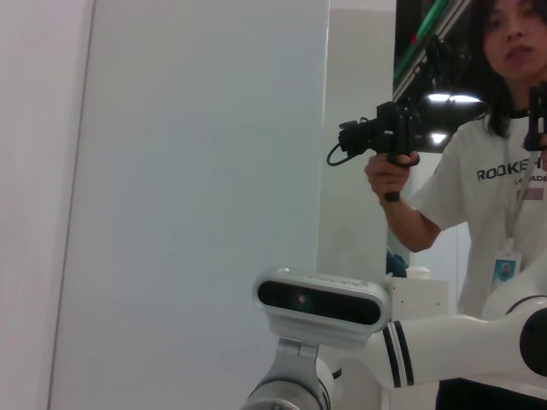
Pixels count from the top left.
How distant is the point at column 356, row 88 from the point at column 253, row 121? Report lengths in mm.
approximately 1163 mm
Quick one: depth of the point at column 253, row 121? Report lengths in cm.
approximately 83.4 cm
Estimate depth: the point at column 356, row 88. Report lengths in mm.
approximately 1903 mm
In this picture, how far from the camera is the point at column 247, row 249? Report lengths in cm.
approximately 81.4 cm
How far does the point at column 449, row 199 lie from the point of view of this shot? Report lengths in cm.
approximately 101.5 cm
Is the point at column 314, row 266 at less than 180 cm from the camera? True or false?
true
